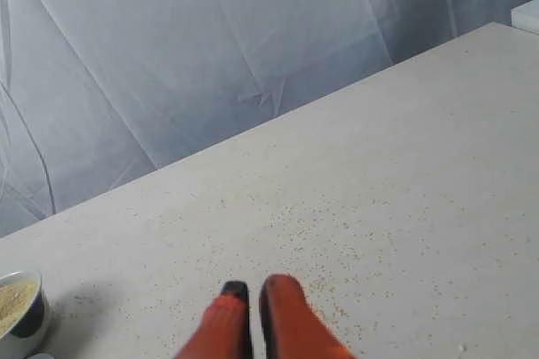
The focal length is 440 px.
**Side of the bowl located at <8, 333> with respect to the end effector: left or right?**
Pretty sure it's left.

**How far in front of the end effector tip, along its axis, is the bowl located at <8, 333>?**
It's 241 millimeters.

